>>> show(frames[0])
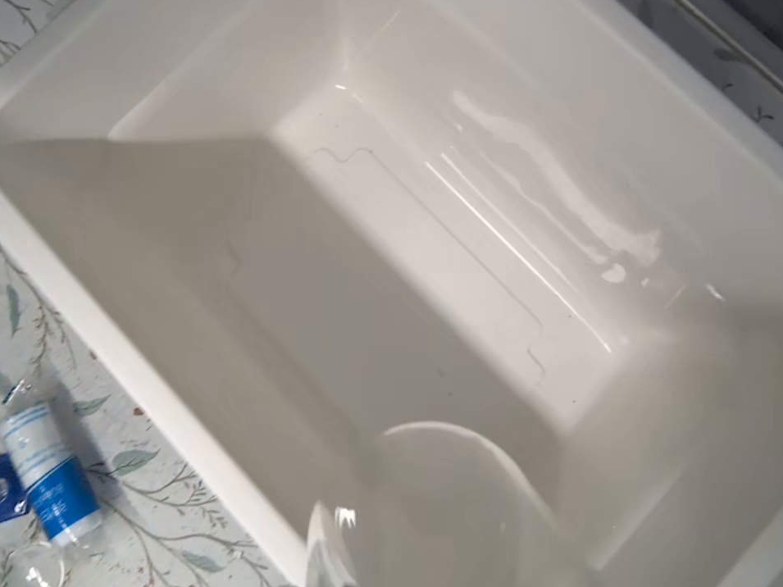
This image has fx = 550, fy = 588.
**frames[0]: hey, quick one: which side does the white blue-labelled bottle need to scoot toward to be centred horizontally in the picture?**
right

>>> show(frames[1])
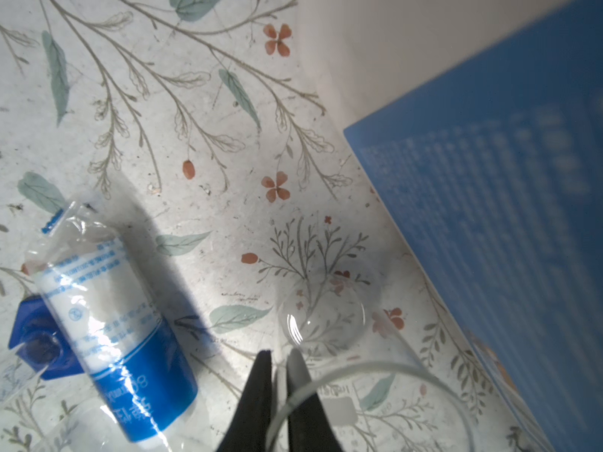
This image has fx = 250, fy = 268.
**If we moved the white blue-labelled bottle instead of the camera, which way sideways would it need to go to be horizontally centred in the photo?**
right

